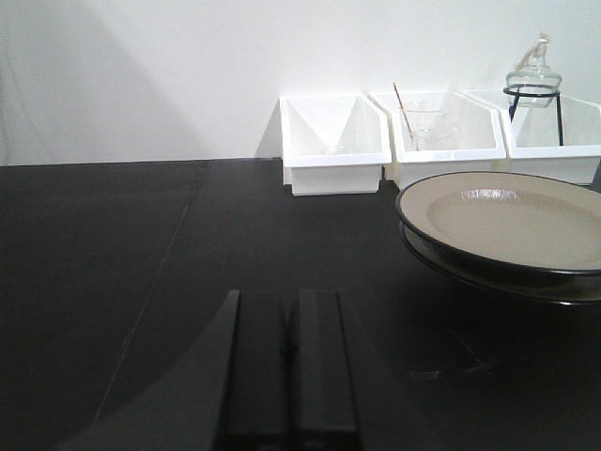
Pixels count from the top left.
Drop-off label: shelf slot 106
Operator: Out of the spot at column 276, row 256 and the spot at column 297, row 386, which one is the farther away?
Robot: The spot at column 276, row 256.
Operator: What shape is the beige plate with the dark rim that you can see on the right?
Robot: The plate is round.
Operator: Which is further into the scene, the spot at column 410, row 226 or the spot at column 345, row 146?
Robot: The spot at column 345, row 146.
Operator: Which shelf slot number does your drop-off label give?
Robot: Slot 106
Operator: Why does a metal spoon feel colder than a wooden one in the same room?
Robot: Metal conducts heat away from your hand faster than wood does.
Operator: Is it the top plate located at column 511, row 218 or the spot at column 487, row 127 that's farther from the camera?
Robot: The spot at column 487, row 127.
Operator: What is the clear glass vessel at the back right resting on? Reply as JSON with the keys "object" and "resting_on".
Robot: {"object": "clear glass vessel", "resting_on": "black stand"}
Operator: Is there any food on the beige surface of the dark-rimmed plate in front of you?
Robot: No, the plate is empty.
